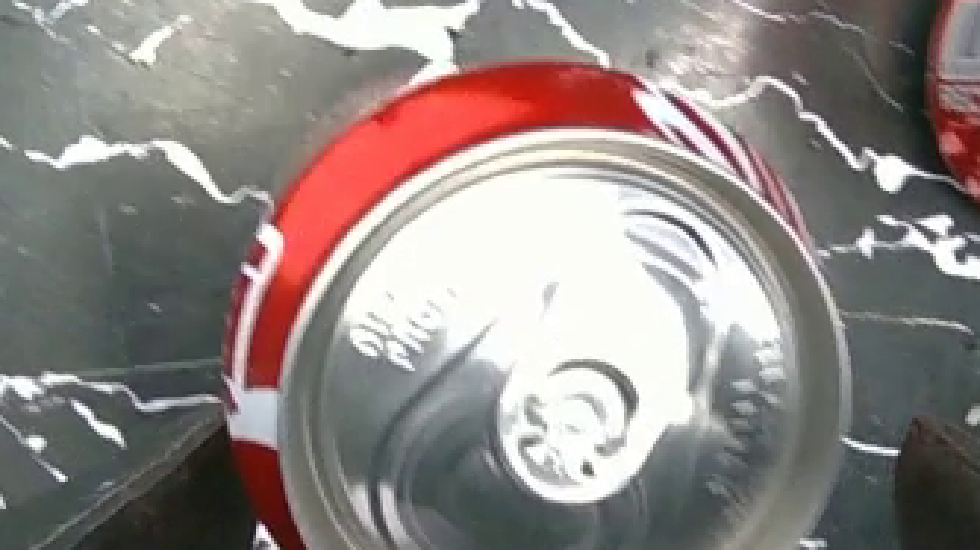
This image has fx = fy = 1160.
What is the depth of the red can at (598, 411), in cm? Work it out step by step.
True span ≈ 6.1 cm
Opposite edges: (284, 197), (799, 549)
Span in the image = √((799 − 284)² + (549 − 197)²) = 624 px
Distance from the camera = focal length × true span ÷ span in the image = 1160 × 6.1 ÷ 624 = 11.3 cm
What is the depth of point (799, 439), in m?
0.11
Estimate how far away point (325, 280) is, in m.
0.10
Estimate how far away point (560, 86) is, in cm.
11.3
